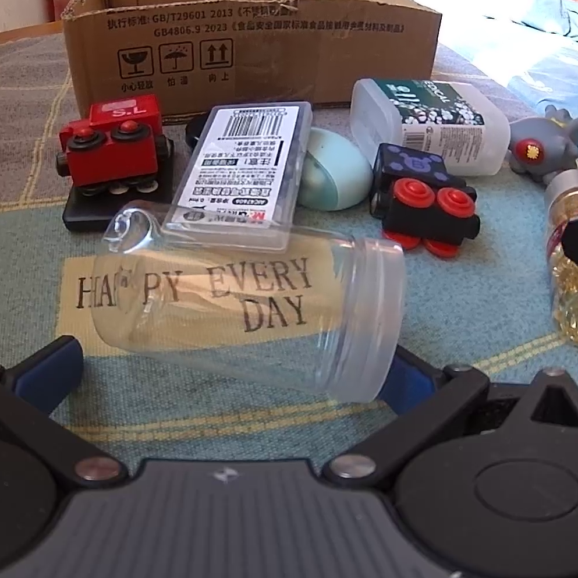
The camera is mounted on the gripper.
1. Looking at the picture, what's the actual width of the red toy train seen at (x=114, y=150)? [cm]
5.1 centimetres
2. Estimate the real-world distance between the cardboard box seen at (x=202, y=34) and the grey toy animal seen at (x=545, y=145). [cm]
21.8 centimetres
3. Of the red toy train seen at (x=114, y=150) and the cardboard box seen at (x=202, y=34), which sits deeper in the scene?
the cardboard box
